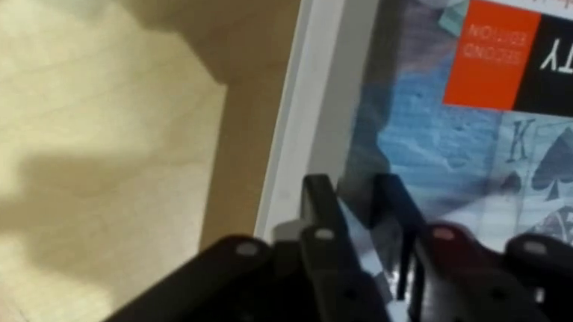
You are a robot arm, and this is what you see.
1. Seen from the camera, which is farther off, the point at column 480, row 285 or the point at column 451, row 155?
The point at column 451, row 155.
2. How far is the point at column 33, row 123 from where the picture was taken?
Roughly 18.5 cm.
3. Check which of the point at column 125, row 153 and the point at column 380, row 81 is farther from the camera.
The farther one is the point at column 125, row 153.
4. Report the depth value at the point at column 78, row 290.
21.0 cm from the camera.
